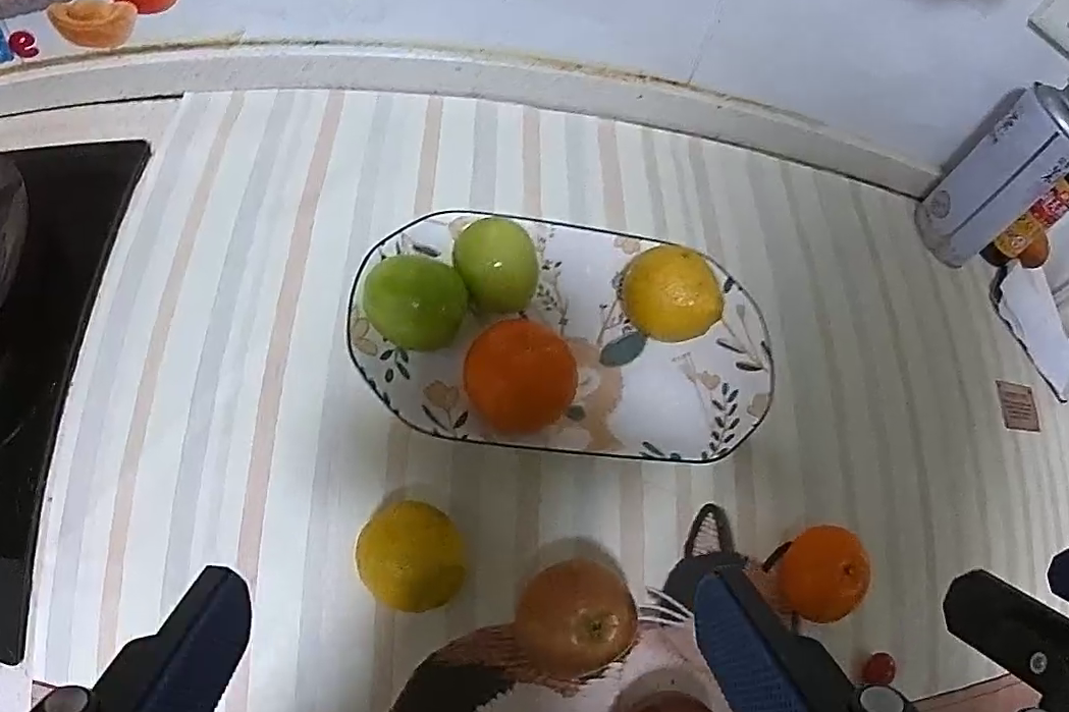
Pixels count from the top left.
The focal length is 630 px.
width (the lemon at 411,549) (centimetres):
6
depth to the lemon at 411,549 (centimetres):
30
